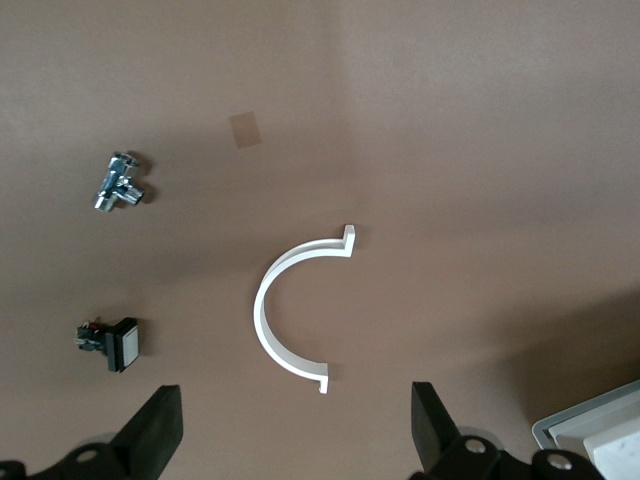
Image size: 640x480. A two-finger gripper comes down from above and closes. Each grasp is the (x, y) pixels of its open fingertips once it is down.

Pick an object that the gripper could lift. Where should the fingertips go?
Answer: [[245, 300], [274, 304]]

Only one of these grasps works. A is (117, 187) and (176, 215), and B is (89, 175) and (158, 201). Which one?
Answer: B

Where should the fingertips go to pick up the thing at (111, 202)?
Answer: [[97, 172], [154, 201]]

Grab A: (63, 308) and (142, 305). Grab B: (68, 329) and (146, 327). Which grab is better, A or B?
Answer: B

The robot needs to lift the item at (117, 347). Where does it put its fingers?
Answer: [[91, 312], [135, 372]]

